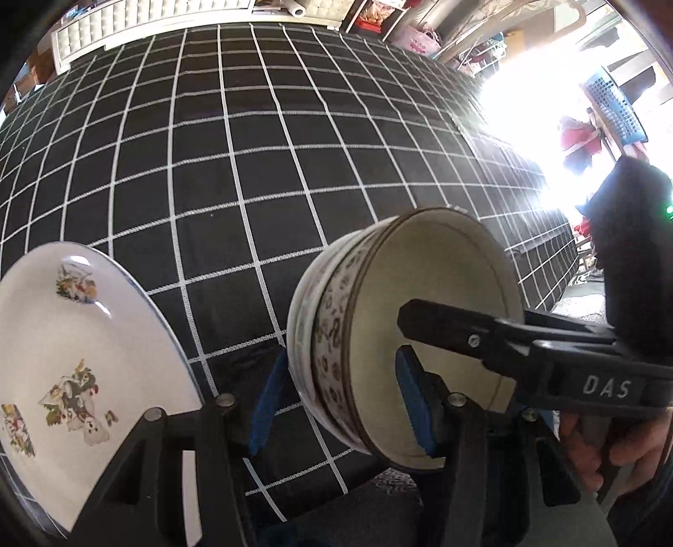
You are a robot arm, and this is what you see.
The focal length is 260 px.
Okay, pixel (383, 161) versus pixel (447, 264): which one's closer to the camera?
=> pixel (447, 264)
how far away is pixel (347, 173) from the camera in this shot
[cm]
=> 18.3
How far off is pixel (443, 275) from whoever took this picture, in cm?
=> 12.3
